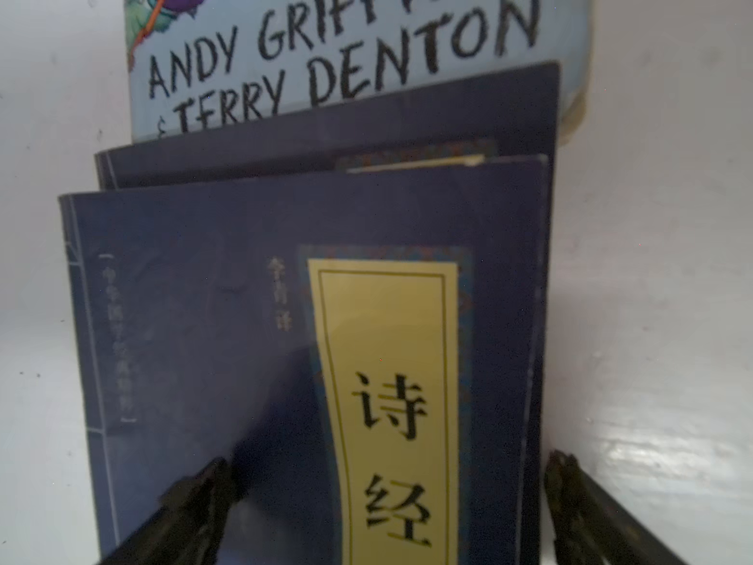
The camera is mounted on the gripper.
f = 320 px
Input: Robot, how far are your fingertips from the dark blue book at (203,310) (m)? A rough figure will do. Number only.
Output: 0.07
